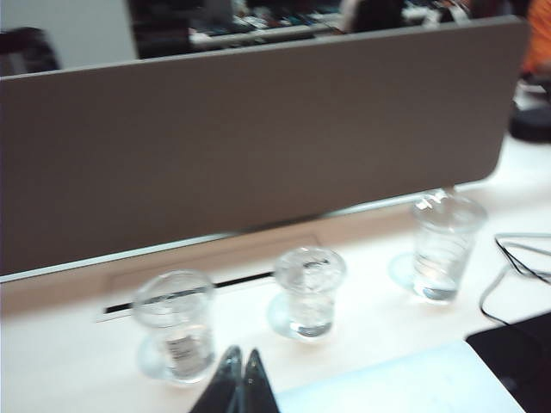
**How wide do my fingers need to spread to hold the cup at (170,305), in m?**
0.079 metres

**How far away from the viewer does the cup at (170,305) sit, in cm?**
45.7 centimetres

